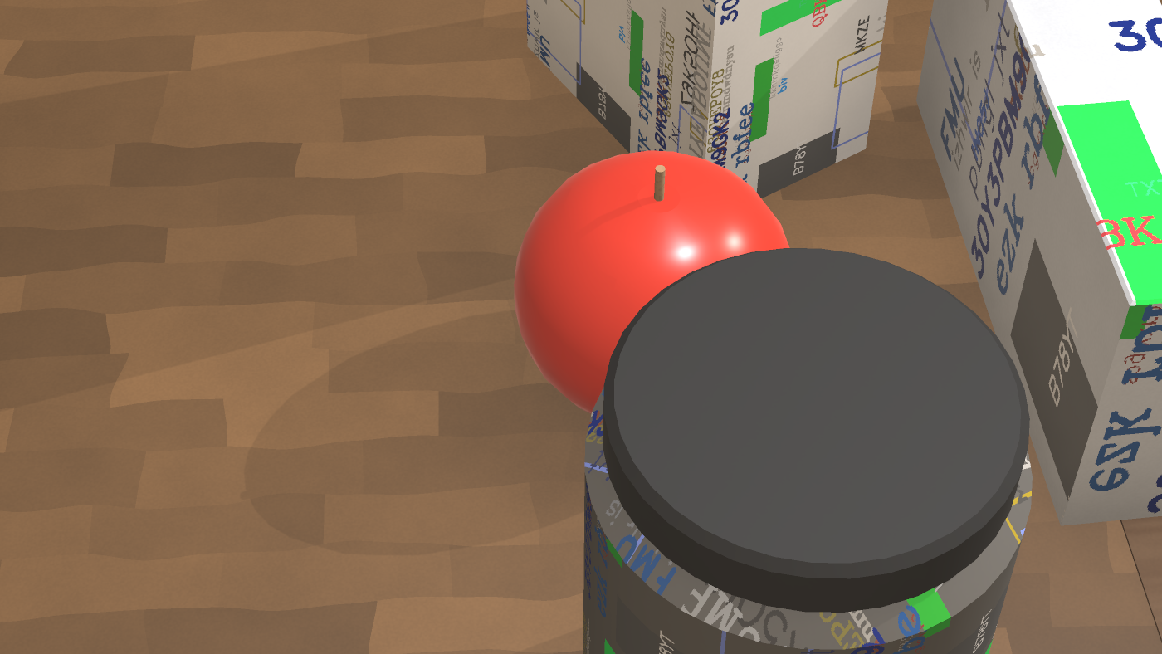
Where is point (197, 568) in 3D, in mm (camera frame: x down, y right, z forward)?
(62, -98, 513)

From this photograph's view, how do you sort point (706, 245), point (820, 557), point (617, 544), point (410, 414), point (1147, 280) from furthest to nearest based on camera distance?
point (410, 414)
point (706, 245)
point (1147, 280)
point (617, 544)
point (820, 557)

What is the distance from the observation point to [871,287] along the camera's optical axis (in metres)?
0.406

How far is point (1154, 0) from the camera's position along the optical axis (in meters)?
0.527

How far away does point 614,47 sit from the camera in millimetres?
592

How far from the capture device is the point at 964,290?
1.895 feet

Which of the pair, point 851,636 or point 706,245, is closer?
point 851,636

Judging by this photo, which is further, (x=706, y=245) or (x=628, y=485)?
(x=706, y=245)

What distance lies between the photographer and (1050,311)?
1.686ft

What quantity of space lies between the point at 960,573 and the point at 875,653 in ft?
0.073

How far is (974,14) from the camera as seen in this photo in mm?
558

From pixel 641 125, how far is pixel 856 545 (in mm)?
257

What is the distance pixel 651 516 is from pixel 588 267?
135mm

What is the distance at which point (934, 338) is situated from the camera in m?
0.397

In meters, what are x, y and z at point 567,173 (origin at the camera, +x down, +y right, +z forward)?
(-0.047, -0.004, 0.609)

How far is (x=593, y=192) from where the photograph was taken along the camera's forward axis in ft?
1.675

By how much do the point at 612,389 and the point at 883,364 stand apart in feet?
0.175
